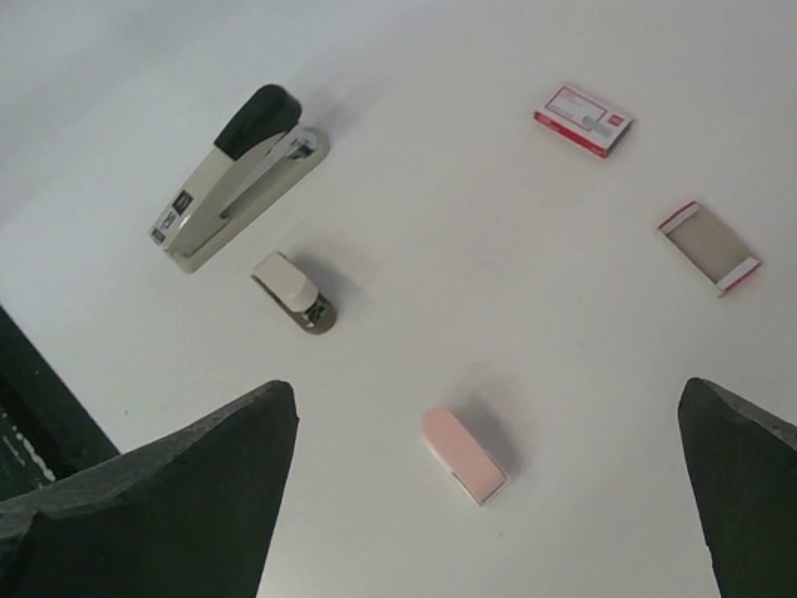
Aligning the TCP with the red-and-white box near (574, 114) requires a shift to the right.
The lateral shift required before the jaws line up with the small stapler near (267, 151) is 162 mm left.
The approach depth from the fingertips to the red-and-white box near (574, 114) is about 361 mm.
